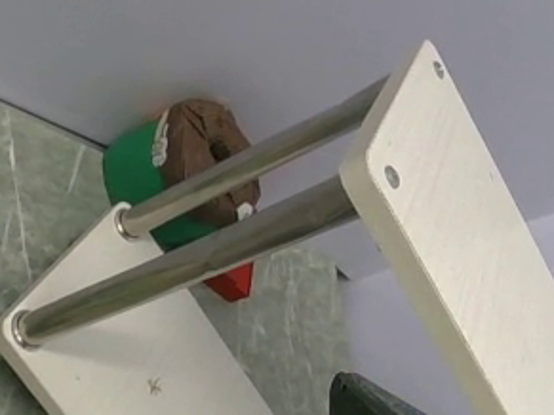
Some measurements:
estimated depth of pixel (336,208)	380 mm
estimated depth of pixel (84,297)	468 mm
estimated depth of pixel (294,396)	882 mm
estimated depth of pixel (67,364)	527 mm
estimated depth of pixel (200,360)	658 mm
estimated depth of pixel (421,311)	381 mm
